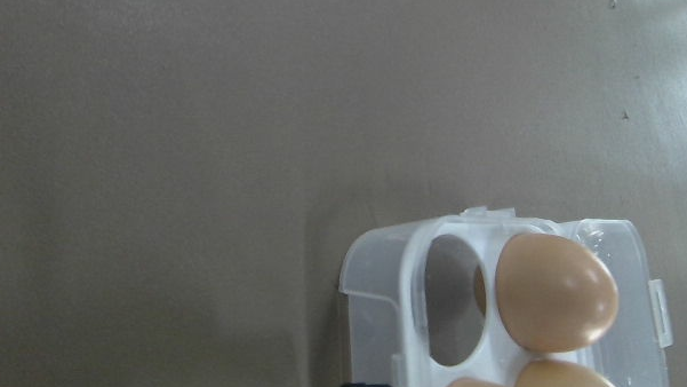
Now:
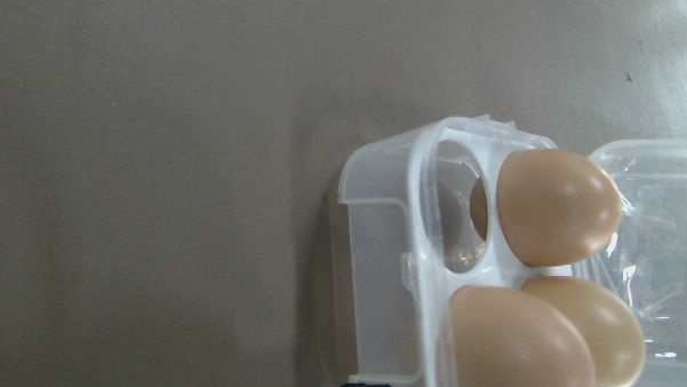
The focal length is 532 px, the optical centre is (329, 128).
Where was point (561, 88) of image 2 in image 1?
[558, 137]
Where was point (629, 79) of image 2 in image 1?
[625, 117]
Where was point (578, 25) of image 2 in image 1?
[576, 68]
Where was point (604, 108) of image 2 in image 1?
[601, 152]
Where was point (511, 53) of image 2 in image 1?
[507, 106]
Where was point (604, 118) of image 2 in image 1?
[601, 163]
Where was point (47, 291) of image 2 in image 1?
out of view
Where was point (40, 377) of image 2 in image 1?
out of view
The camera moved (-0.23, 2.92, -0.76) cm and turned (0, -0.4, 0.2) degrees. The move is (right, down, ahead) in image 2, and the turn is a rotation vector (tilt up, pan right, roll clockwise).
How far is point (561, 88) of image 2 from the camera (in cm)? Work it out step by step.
Same point in image 1: (558, 137)
Lens distortion: small
Without the rotation = (558, 137) rotated by (0, 0.4, -0.2) degrees = (562, 136)
Disparity in y = 136 - 88 = 48 px
Pixels from centre = 136 - 128 = 8 px
Depth = (focal length · move down - pixels from centre · move ahead) / disparity = (532 · 2.92 - 8 · (-0.76)) / 48 = (1553.44 - (-6.08)) / 48 = 1559.52 / 48 = 32.5 cm
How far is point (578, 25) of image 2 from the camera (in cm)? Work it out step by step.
Same point in image 1: (576, 68)
Lens distortion: small
Without the rotation = (576, 68) rotated by (0, 0.4, -0.2) degrees = (580, 67)
Disparity in y = 67 - 25 = 42 px
Pixels from centre = 67 - 128 = -61 px
Depth = (focal length · move down - pixels from centre · move ahead) / disparity = (532 · 2.92 - (-61) · (-0.76)) / 42 = (1553.44 - 46.36) / 42 = 1507.08 / 42 = 35.9 cm
